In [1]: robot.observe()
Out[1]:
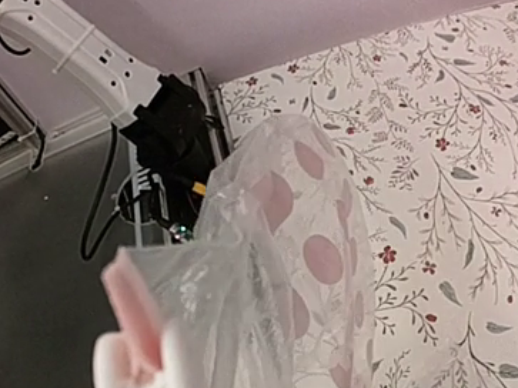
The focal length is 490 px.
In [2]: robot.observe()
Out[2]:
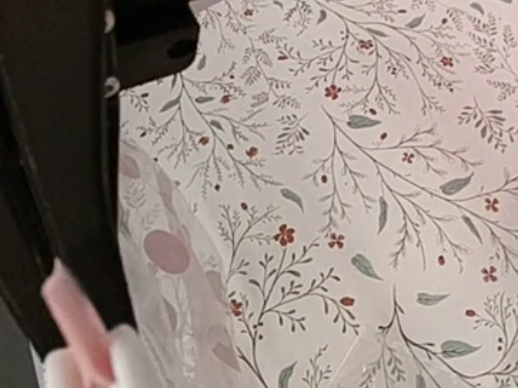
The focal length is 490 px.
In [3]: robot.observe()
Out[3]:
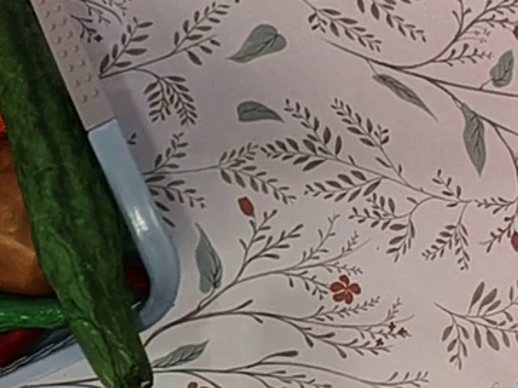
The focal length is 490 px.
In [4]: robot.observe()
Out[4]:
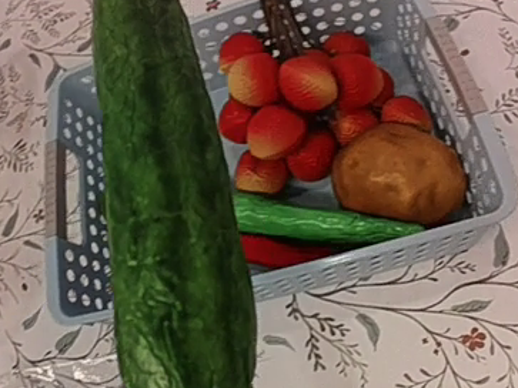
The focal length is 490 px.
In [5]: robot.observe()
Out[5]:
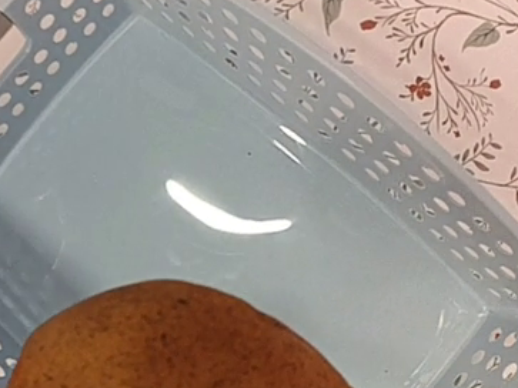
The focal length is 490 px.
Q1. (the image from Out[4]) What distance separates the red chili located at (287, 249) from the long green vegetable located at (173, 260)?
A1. about 24.9 cm

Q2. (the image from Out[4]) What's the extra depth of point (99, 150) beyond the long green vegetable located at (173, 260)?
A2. about 31.1 cm

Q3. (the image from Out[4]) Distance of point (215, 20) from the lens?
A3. about 35.3 cm

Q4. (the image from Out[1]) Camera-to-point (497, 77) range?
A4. about 59.9 cm

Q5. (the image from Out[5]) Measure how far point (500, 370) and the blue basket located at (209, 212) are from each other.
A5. about 16.6 cm

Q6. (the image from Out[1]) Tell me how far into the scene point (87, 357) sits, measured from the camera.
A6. about 50.9 cm

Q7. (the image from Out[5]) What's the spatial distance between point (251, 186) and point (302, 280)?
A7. about 5.5 cm

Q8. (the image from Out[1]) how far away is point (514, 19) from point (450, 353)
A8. about 52.8 cm

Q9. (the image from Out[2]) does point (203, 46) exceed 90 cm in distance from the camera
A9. no

